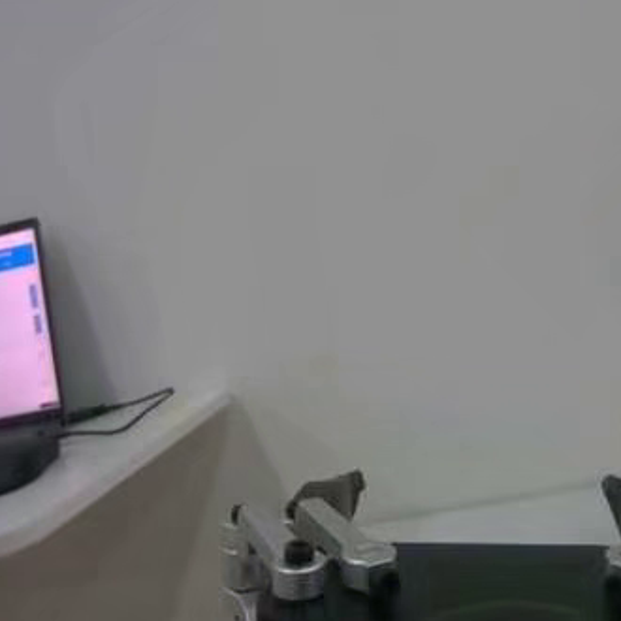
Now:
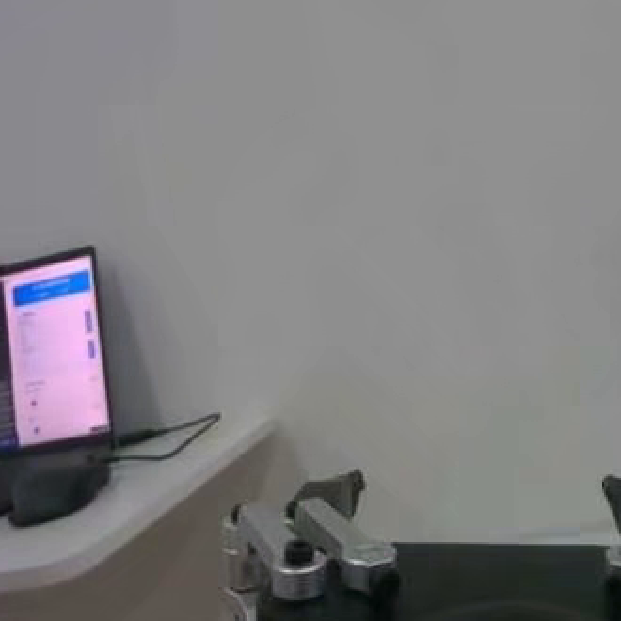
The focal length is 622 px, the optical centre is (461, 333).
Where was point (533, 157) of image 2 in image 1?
[484, 127]
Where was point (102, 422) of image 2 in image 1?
[52, 398]
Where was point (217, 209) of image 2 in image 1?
[165, 180]
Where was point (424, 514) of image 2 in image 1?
[381, 483]
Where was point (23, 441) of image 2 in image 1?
out of view
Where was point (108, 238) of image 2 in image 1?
[51, 210]
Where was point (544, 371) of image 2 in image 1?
[497, 340]
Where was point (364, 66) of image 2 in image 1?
[312, 34]
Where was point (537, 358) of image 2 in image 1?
[490, 327]
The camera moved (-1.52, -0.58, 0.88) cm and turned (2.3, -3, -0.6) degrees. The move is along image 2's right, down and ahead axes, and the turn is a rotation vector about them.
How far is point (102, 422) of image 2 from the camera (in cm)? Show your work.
Match in image 1: (52, 398)
Lens distortion: small
Corrected for the turn = (52, 398) rotated by (-2.3, 3, 0.6) degrees = (95, 417)
Disparity in x = 95 − 102 = -7 px, too small to triangulate
Depth ≈ 74.4 cm
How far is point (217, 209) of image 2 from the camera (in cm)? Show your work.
Match in image 1: (165, 180)
Lens distortion: small
Corrected for the turn = (165, 180) rotated by (-2.3, 3, 0.6) degrees = (208, 207)
Disparity in x = 208 − 217 = -9 px, too small to triangulate
Depth ≈ 75.5 cm
